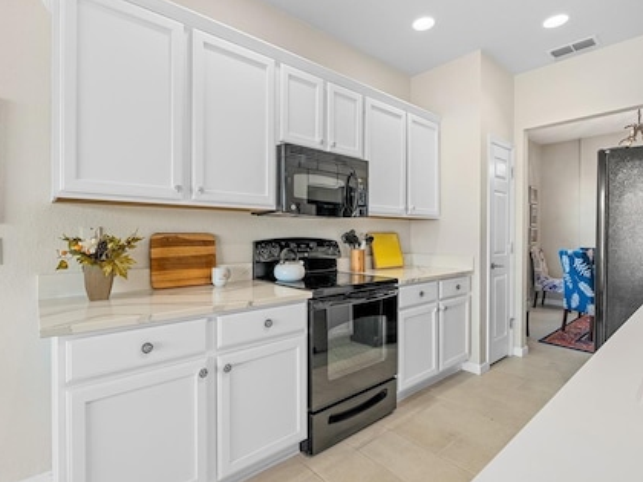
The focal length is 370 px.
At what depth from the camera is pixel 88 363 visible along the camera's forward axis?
4.26 feet

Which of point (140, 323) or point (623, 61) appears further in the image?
point (623, 61)

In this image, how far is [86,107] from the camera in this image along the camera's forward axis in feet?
5.04

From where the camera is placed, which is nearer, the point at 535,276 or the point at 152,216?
the point at 152,216

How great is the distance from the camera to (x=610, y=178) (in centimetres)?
218

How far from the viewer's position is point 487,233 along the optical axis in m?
3.24

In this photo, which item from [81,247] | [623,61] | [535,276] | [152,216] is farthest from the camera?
[535,276]

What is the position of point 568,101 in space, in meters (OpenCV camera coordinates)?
(2.18, -1.24, 3.33)

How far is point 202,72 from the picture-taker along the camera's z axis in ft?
6.08

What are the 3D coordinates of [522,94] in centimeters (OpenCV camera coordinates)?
(193, -142, 361)

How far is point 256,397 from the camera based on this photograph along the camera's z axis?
69.8 inches

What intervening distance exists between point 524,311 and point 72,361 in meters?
3.73

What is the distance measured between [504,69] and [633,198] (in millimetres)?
1954

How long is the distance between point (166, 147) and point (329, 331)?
1.27 m

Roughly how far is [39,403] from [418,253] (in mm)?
3034

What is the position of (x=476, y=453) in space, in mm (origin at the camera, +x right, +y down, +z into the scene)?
(852, 1173, 2094)

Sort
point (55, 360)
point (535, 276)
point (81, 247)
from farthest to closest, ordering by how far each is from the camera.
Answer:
point (535, 276) → point (81, 247) → point (55, 360)

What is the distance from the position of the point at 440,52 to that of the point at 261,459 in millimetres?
3282

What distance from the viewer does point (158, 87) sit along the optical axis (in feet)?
5.64

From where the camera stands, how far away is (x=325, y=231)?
2933 millimetres

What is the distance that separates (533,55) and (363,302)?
2.74 meters

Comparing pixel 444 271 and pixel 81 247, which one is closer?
pixel 81 247

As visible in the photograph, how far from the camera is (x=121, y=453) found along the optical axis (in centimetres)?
140
